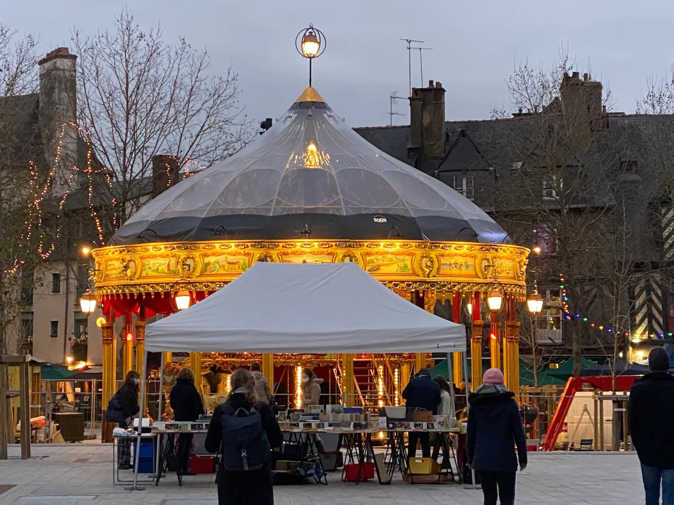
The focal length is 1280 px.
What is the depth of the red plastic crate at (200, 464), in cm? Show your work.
Edge pixels: (189, 464), (213, 464)
Physical size ≈ 34.0 cm
Apparent size = 213 − 189 = 24 px
Depth = focal length × physical size ÷ apparent size = 1280 × 34.0 ÷ 24 = 1813.3 cm
